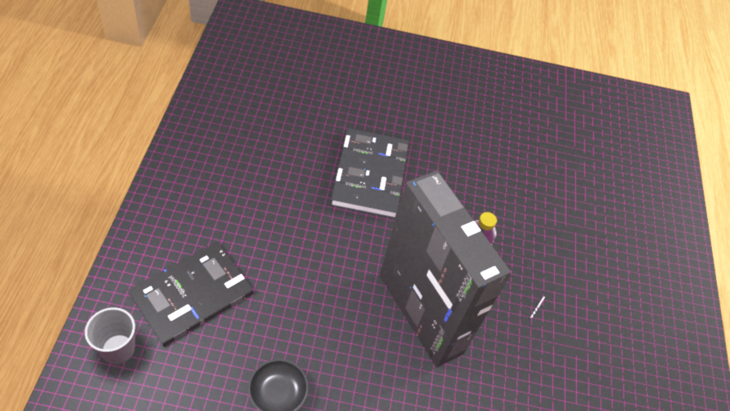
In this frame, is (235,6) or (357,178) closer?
(357,178)

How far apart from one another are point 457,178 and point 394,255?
322 millimetres

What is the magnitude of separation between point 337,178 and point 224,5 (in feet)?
1.91

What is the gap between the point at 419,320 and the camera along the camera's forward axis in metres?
1.20

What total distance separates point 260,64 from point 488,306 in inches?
31.98

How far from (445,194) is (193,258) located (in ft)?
1.59

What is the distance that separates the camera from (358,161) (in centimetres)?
142.3

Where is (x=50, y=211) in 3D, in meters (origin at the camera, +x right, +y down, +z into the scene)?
(-0.915, 0.018, 2.039)

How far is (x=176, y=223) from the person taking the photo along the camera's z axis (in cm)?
130.8

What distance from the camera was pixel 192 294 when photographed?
1.21 metres

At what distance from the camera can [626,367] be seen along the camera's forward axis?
1250mm

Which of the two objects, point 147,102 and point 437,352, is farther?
point 147,102

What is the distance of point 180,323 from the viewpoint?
1.18 m

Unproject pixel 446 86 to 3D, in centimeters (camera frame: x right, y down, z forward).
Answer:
(18.8, -27.4, 160.7)

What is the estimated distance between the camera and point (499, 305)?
1.29 meters

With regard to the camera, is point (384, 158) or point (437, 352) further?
point (384, 158)

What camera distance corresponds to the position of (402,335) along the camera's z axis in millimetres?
1232
